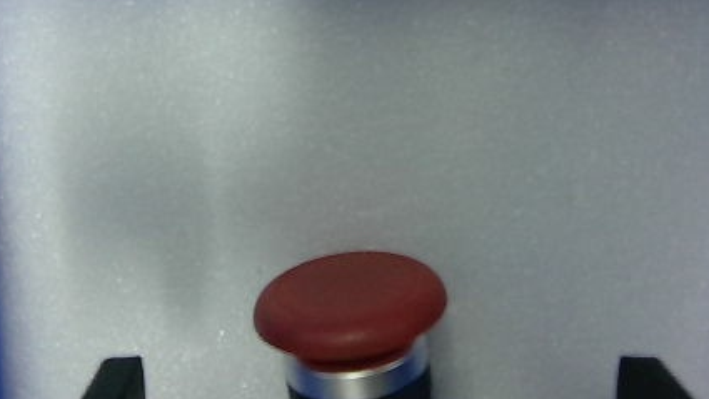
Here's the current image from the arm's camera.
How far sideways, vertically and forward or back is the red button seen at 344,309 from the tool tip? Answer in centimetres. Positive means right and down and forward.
(-0.9, -1.9, -1.4)
